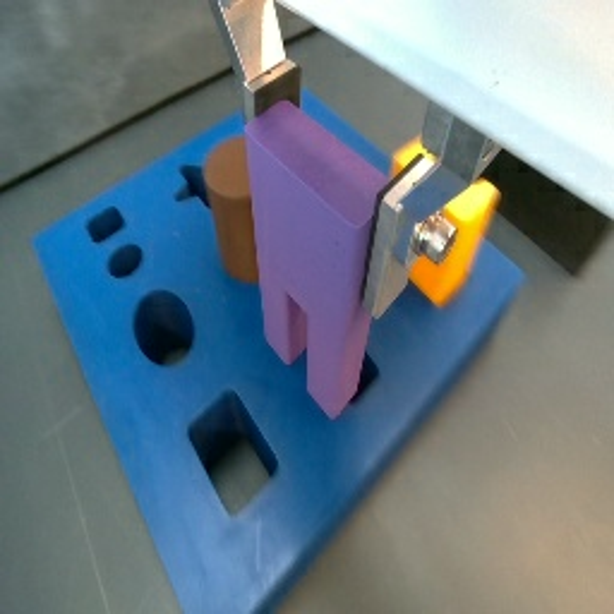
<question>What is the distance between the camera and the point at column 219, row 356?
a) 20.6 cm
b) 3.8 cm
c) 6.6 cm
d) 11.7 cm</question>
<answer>a</answer>
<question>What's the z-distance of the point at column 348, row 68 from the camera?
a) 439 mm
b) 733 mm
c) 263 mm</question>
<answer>a</answer>
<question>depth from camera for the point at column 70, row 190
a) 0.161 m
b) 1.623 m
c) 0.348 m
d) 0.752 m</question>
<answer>c</answer>
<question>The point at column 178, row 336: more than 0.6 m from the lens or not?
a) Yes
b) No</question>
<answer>b</answer>
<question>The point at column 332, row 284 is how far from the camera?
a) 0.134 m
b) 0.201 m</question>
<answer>a</answer>
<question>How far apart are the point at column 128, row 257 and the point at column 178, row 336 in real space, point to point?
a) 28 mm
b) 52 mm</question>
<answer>b</answer>
